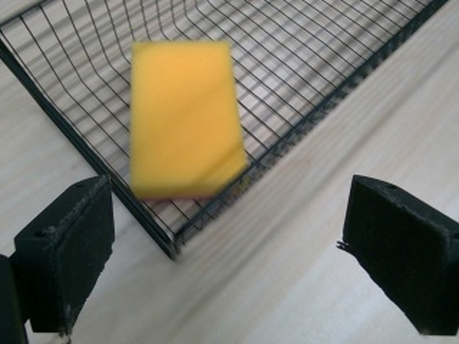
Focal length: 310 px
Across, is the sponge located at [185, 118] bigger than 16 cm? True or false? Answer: false
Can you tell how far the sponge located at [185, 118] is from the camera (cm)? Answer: 19.4 cm
